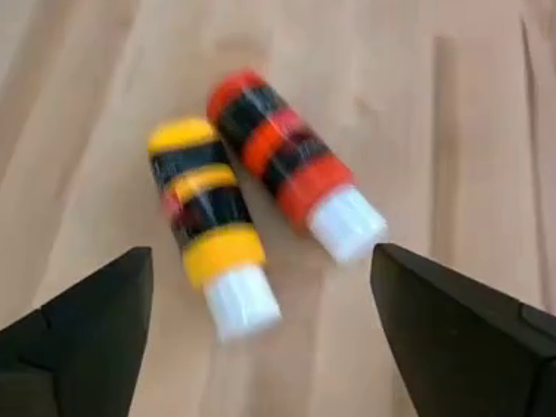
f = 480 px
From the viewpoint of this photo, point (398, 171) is 23.3cm away.
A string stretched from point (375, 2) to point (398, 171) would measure 11.0cm.
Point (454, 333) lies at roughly 8.5cm from the camera.
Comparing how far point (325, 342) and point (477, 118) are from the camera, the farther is point (477, 118).
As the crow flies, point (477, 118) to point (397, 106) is 3.7cm.
